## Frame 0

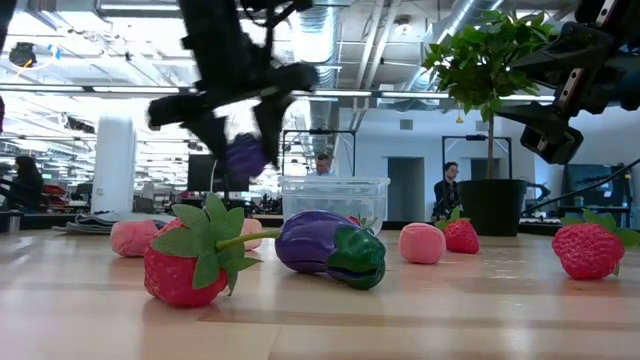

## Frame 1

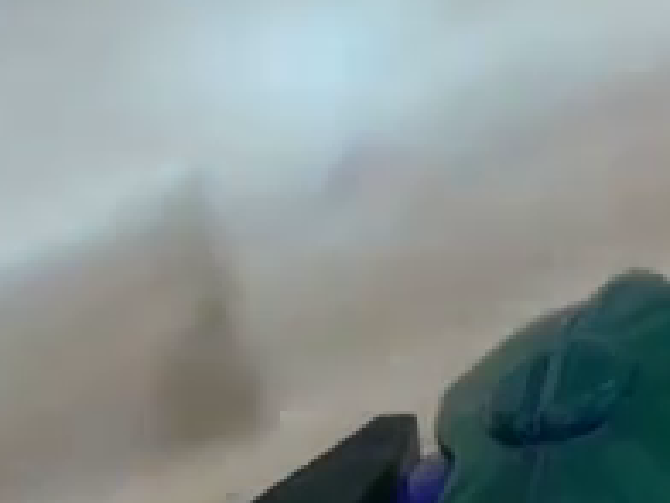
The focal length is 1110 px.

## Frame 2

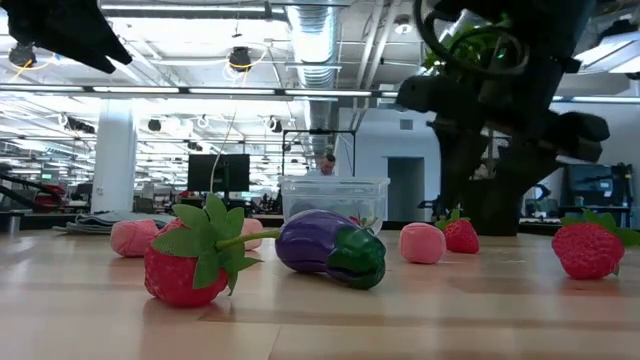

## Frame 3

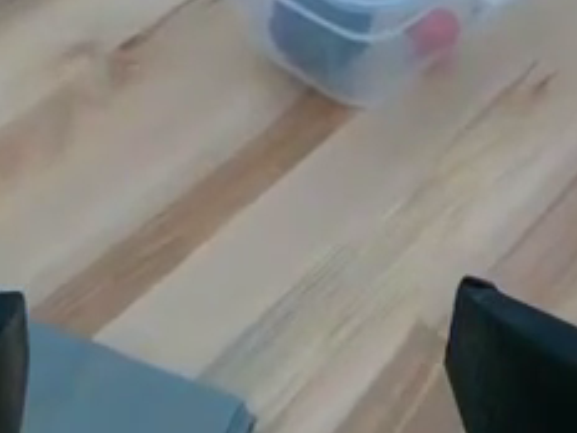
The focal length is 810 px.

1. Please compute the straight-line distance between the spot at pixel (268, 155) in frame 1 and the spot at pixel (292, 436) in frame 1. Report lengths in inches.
1.8 inches
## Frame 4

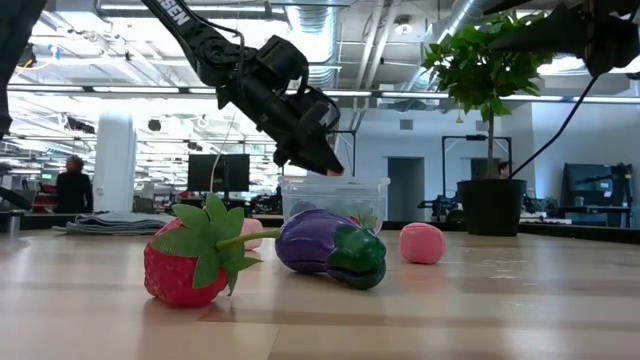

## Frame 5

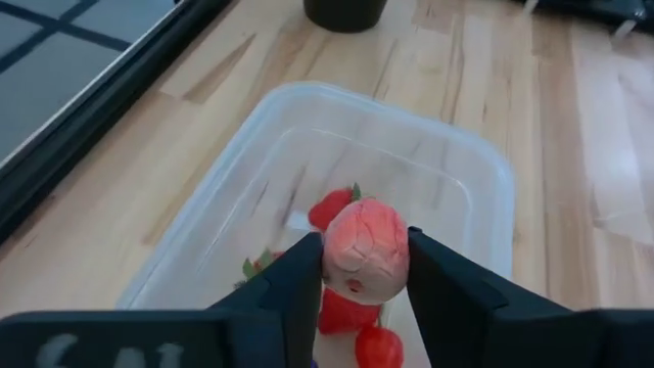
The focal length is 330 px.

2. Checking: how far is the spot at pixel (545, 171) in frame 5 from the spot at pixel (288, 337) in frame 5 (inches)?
10.6 inches
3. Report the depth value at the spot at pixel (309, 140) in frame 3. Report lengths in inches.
15.7 inches
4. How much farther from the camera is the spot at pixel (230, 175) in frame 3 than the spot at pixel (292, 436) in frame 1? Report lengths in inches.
8.1 inches
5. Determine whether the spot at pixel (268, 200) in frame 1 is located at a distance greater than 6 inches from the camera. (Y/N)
Y
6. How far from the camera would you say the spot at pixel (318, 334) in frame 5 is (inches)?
7.1 inches
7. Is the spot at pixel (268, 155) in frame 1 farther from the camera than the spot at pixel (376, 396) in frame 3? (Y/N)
N
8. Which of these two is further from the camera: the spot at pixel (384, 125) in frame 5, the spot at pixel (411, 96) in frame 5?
the spot at pixel (411, 96) in frame 5
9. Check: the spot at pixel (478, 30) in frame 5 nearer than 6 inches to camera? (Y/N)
N
